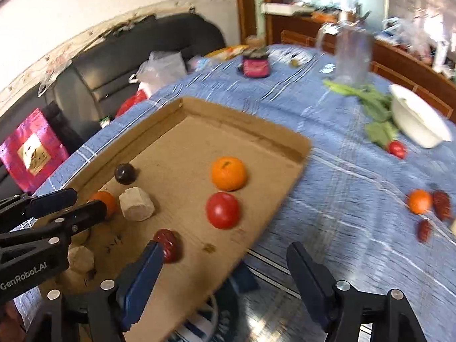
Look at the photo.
4.4 centimeters: is the red tomato @ <222, 208> wider than that? No.
I'm wondering how far the pale chunk @ <137, 206> is from the red tomato @ <222, 208>. Use a full sentence. A string stretched from the red tomato @ <222, 208> to the pale chunk @ <137, 206> would measure 8 centimeters.
